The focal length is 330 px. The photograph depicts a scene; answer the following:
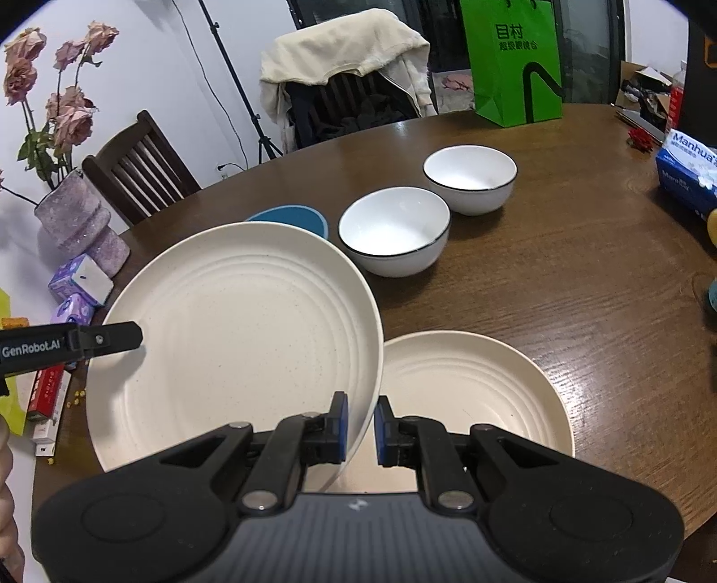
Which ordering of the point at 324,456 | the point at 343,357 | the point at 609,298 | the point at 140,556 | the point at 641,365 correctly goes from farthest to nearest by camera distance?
the point at 609,298, the point at 641,365, the point at 343,357, the point at 324,456, the point at 140,556

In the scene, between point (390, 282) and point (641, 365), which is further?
point (390, 282)

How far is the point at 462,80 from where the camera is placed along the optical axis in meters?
2.50

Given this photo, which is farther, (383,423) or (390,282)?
(390,282)

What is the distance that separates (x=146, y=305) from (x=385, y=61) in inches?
51.67

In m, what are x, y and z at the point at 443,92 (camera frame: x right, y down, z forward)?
(0.790, -2.179, 2.516)

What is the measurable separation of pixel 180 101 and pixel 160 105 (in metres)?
0.22

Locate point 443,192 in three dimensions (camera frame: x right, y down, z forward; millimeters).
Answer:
(96, -151, 352)

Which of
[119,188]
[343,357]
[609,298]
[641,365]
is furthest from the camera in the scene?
[119,188]

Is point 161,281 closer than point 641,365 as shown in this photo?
Yes

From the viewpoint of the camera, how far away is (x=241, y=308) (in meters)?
0.20

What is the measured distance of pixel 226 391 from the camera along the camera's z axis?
17.7 centimetres

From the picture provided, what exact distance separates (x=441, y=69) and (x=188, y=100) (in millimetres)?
2871

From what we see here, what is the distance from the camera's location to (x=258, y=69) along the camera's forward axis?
128.3 cm

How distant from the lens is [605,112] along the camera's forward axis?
521 mm

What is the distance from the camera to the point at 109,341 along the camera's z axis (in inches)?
5.96

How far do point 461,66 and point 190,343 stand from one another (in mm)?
4013

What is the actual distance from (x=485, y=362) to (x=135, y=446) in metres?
0.26

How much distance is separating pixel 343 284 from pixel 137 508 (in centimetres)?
15.2

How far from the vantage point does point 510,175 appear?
1.155ft

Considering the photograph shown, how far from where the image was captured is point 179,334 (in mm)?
192

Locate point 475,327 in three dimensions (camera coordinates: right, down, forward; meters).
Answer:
(0.110, 0.003, 0.304)

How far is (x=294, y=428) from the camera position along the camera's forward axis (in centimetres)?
9.1
